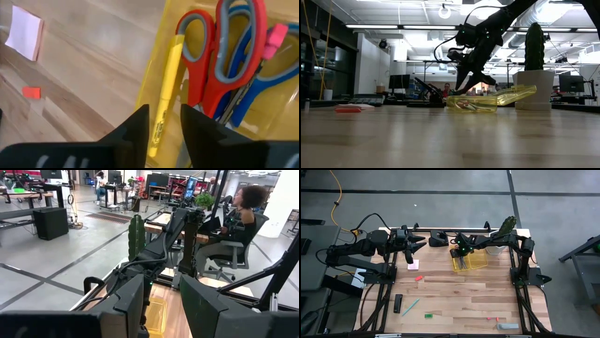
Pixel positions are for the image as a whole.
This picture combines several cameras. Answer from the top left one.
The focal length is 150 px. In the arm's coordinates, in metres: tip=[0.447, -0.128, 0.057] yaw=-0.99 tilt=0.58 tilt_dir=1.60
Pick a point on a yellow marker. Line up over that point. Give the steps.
Yellow marker: pixel (164, 95)
Spot straight below the gripper: (188, 98)
Error right in the picture ≈ -0.022 m
Error up in the picture ≈ 0.003 m
Picture right, in the arm's axes = (cos(yaw), sin(yaw)) = (cos(-0.99), sin(-0.99)) = (0.549, -0.836)
Picture up, in the arm's axes = (-sin(yaw), cos(yaw)) = (0.836, 0.549)
Move = error right × picture right + error up × picture up = -0.022 × (0.549, -0.836) + 0.003 × (0.836, 0.549) = (-0.010, 0.020) m
Target = tip + move = (0.447, -0.128) + (-0.010, 0.020) = (0.437, -0.108) m
Distance to move = √((-0.010)² + 0.020²) = 0.022 m
Lined up already (within 0.02 m)? 0.022 ≥ 0.02, so no
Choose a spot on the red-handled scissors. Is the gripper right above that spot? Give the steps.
Red-handled scissors: pixel (205, 70)
Spot straight below the gripper: (188, 98)
Error right in the picture ≈ 0.019 m
Error up in the picture ≈ 0.029 m
Picture right, in the arm's axes = (cos(yaw), sin(yaw)) = (cos(-0.99), sin(-0.99)) = (0.549, -0.836)
Picture up, in the arm's axes = (-sin(yaw), cos(yaw)) = (0.836, 0.549)
Move = error right × picture right + error up × picture up = 0.019 × (0.549, -0.836) + 0.029 × (0.836, 0.549) = (0.035, 0.000) m
Target = tip + move = (0.447, -0.128) + (0.035, 0.000) = (0.482, -0.128) m
Distance to move = √(0.035² + 0.000²) = 0.035 m
Lined up (within 0.02 m)? 0.035 ≥ 0.02, so no
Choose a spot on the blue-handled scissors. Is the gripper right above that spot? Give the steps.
Blue-handled scissors: pixel (260, 86)
Spot straight below the gripper: (188, 98)
Error right in the picture ≈ 0.060 m
Error up in the picture ≈ 0.017 m
Picture right, in the arm's axes = (cos(yaw), sin(yaw)) = (cos(-0.99), sin(-0.99)) = (0.549, -0.836)
Picture up, in the arm's axes = (-sin(yaw), cos(yaw)) = (0.836, 0.549)
Move = error right × picture right + error up × picture up = 0.060 × (0.549, -0.836) + 0.017 × (0.836, 0.549) = (0.047, -0.041) m
Target = tip + move = (0.447, -0.128) + (0.047, -0.041) = (0.494, -0.169) m
Distance to move = √(0.047² + (-0.041)²) = 0.062 m
Lined up (within 0.02 m)? 0.062 ≥ 0.02, so no
